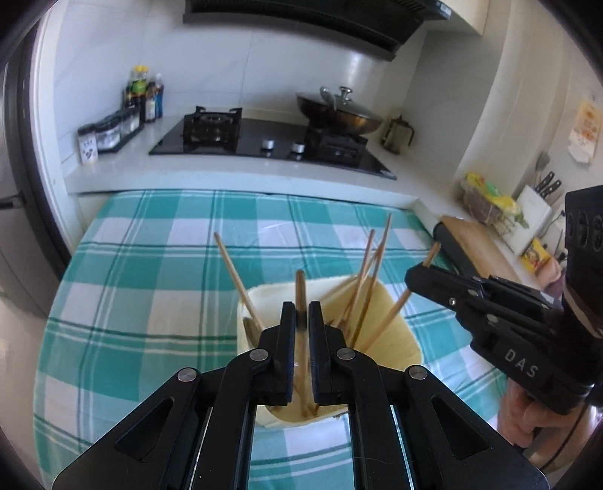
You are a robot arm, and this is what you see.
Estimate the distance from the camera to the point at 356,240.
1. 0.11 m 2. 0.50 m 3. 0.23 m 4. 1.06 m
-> 2
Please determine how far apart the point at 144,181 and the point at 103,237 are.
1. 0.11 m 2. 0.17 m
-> 2
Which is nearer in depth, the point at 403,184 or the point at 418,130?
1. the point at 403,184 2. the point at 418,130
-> 1
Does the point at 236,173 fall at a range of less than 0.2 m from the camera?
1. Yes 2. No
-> 2
